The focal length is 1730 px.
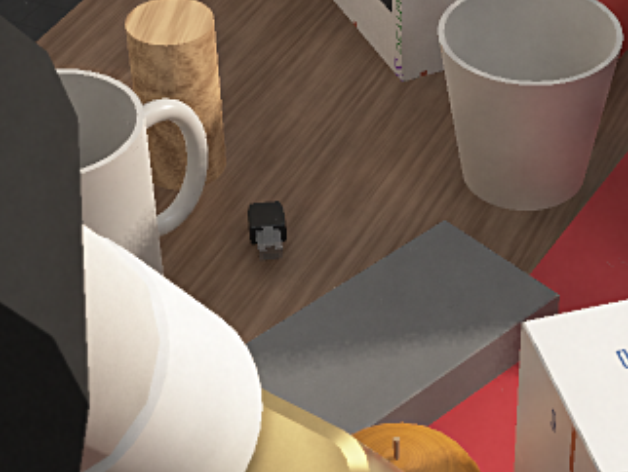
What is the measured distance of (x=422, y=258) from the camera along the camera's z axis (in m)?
0.808

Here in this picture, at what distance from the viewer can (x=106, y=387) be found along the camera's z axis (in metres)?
0.394

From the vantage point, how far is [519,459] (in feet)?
2.166

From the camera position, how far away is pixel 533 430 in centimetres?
63.3

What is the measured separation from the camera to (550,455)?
617 millimetres

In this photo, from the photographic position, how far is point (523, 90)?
2.658 feet

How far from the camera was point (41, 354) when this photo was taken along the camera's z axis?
0.321m

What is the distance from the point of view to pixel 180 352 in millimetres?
424

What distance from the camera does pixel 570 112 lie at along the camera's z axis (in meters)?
0.825

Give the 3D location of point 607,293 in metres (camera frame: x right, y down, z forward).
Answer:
(0.140, 0.028, 0.823)

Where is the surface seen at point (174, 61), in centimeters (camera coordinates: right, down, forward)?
(-6.7, -8.4, 84.6)
